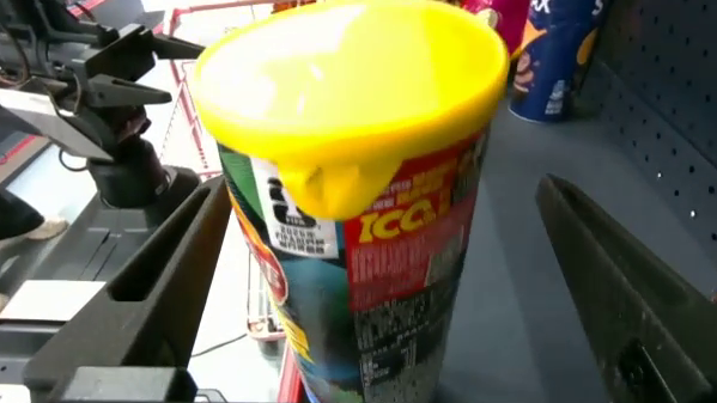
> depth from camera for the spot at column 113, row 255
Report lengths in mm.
approx. 486 millimeters
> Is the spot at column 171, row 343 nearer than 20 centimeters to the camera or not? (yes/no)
yes
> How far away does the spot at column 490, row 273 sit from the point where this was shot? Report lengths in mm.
approx. 299 millimeters
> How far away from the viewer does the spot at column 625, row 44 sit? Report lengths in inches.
approx. 16.1 inches
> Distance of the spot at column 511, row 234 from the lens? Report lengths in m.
approx. 0.325 meters
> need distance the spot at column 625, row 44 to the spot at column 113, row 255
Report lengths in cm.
approx. 63.7 centimeters
